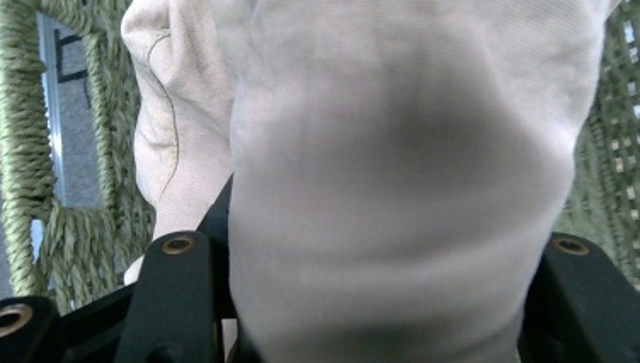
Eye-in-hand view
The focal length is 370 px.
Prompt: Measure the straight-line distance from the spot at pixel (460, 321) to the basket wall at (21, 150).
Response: 0.145 m.

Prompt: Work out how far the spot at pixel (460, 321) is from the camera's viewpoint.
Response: 0.060 m.

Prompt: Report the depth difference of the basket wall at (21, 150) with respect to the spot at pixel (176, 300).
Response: 0.064 m.

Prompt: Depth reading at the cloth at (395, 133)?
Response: 0.055 m.

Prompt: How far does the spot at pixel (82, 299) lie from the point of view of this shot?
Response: 0.144 m.

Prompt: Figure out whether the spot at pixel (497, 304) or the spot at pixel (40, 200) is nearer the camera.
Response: The spot at pixel (497, 304).

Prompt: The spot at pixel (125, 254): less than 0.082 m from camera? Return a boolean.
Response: False

